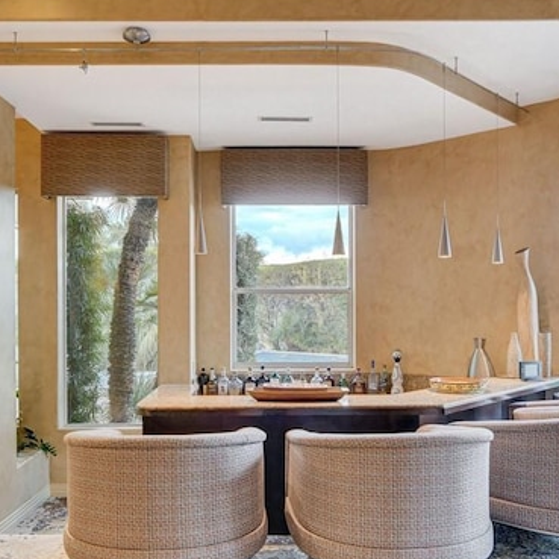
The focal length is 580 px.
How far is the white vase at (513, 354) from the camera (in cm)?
441.4
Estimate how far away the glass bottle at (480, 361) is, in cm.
468.4
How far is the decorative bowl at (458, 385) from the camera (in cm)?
317.2
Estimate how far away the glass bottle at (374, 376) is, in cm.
524.6
